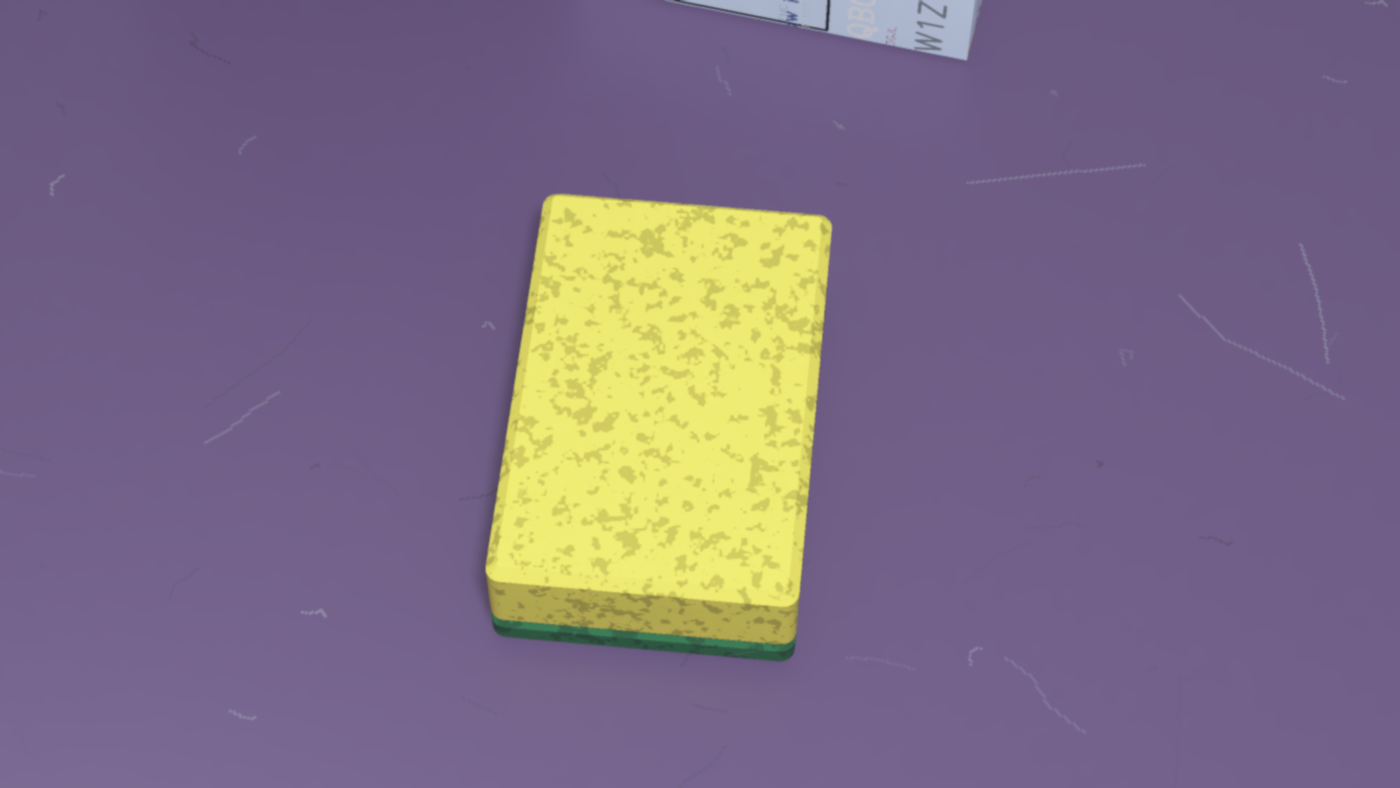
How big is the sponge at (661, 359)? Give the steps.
Real span ≈ 9.0 cm
Edges: (636, 648), (676, 203)
Apparent span = √((676 - 636)² + (648 - 203)²) = 447 px
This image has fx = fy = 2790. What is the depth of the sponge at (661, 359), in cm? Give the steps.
Distance = focal length × real span / apparent span = 2790 × 9.0 / 447 = 56.2 cm
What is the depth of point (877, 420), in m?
0.552
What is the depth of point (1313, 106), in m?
0.595
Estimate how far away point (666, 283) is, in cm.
53.9
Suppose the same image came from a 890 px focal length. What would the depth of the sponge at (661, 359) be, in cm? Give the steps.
Distance = focal length × real span / apparent span = 890 × 9.0 / 447 = 17.9 cm
